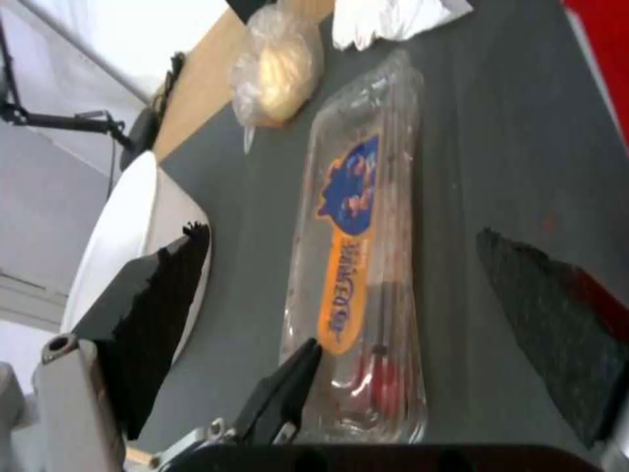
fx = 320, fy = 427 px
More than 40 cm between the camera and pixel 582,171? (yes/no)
no
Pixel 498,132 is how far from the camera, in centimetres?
21.4 cm
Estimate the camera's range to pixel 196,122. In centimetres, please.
60.5 cm
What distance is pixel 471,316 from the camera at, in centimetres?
18.9 cm
